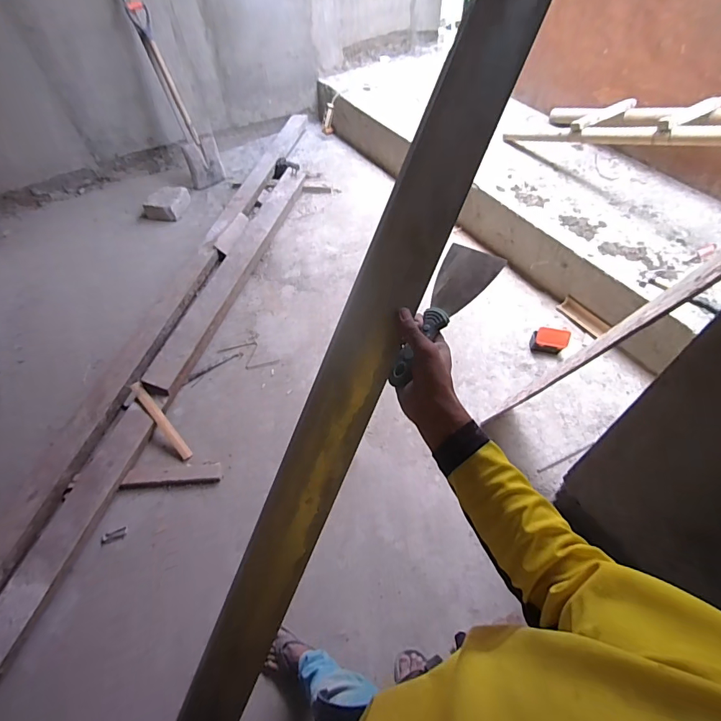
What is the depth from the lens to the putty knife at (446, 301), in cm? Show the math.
Edge pixels: (495, 255), (389, 383)
True span across the view ≈ 19.9 cm
Span in pixels = √((495 - 389)² + (383 - 255)²) = 166 px
Focal length ≈ 410 px
Distance = focal length × true span / span in pixels = 410 × 19.9 / 166 = 49.2 cm
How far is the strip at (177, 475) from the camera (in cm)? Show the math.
Edge pixels: (124, 477), (222, 472)
True span across the view ≈ 36.4 cm
Span in pixels = √((222 - 124)² + (477 - 472)²) = 98 px
Distance = focal length × true span / span in pixels = 410 × 36.4 / 98 = 152.3 cm
